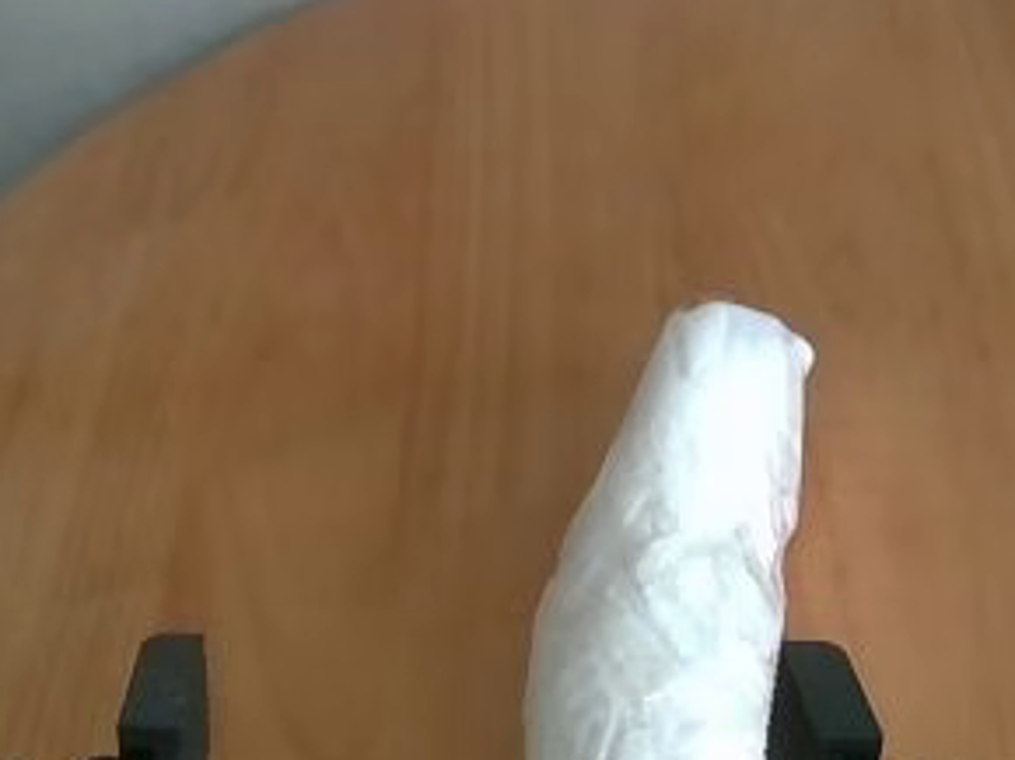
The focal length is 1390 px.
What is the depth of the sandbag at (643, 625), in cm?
26.1
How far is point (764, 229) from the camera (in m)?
0.366
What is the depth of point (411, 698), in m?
0.324
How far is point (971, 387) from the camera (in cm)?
30.2
